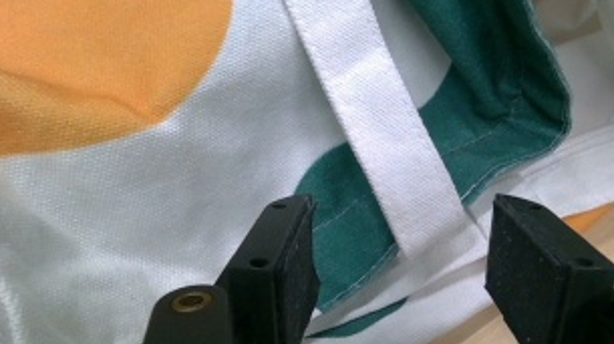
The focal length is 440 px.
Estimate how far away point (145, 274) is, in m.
0.121
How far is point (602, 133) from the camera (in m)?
0.176
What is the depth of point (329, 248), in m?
0.140
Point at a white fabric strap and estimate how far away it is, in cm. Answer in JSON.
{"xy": [331, 13], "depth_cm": 12.9}
